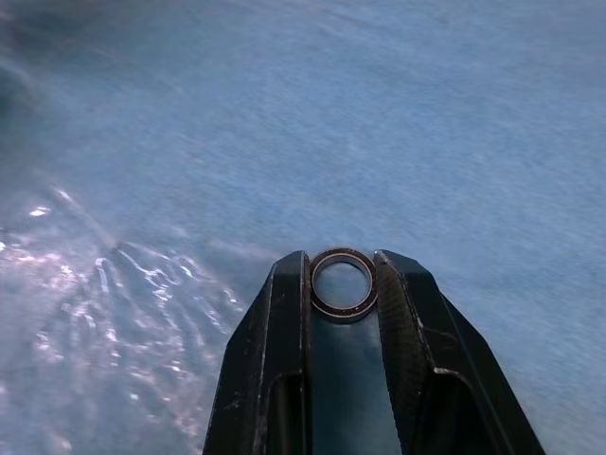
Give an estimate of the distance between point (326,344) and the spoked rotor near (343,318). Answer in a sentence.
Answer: The distance is about 0.8 cm.
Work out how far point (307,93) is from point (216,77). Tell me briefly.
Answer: roughly 3.8 cm
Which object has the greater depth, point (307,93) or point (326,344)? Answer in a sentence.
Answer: Point (307,93) sits farther back.
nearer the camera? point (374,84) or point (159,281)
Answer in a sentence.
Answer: Point (159,281) is closest.
